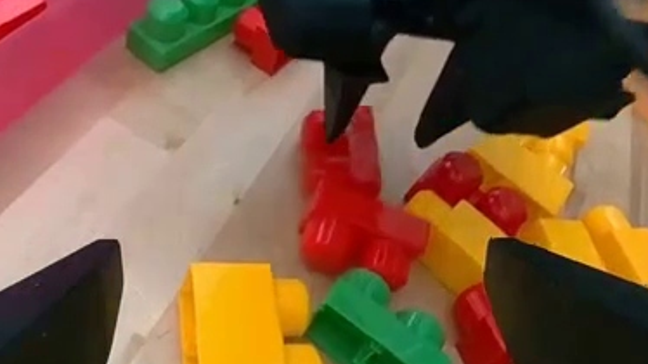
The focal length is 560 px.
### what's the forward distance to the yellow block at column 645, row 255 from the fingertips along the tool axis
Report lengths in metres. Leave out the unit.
0.199

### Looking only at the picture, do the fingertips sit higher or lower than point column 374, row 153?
lower

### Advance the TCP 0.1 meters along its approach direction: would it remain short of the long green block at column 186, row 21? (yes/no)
yes

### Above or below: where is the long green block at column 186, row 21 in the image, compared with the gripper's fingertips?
above

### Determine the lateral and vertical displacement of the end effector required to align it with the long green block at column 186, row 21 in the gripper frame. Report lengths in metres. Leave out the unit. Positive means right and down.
-0.050, -0.024

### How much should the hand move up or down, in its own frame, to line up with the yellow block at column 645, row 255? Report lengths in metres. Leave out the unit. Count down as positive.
0.103

